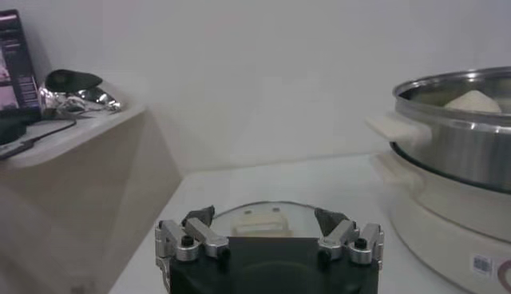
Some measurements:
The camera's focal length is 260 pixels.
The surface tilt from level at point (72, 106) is 78°.
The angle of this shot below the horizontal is 23°.
